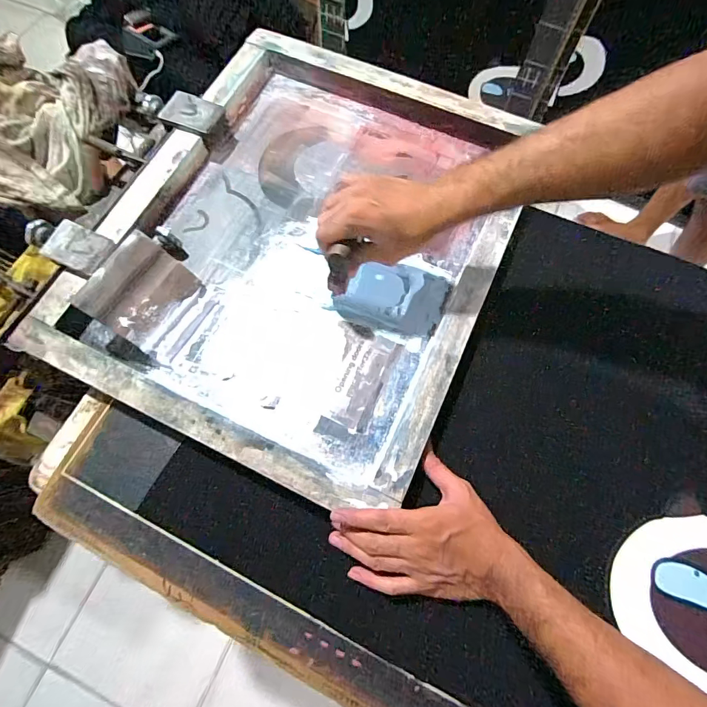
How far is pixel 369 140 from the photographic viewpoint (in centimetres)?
57.8

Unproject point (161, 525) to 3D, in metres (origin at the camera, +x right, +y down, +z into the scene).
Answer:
(-0.201, 0.180, 0.413)

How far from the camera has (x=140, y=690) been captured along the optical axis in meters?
0.991

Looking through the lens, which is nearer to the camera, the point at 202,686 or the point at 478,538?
the point at 478,538

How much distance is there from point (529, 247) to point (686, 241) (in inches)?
35.74

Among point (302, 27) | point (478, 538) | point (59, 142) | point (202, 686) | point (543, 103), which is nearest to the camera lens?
point (478, 538)

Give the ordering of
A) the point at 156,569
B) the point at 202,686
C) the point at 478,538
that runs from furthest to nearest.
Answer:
the point at 202,686, the point at 156,569, the point at 478,538

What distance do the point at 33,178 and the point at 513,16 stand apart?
1.251 m

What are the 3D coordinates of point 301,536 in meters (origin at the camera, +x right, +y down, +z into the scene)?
(-0.054, 0.192, 0.413)

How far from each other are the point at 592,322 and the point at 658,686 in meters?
0.418

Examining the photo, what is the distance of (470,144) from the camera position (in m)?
0.568

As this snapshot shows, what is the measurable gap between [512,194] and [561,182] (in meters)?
0.039

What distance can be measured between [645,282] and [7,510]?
150.3 centimetres

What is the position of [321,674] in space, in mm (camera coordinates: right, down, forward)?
(-30, 300, 368)

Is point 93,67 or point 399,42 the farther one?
point 399,42

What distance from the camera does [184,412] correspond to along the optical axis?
418 millimetres

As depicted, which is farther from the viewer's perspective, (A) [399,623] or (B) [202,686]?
(B) [202,686]

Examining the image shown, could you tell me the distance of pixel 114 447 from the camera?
43.8 centimetres

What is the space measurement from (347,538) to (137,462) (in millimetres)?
243

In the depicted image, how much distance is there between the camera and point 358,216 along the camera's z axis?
37.5cm

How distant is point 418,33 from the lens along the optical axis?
4.131 ft

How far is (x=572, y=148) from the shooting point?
31.7cm

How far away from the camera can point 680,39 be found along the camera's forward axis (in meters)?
1.092
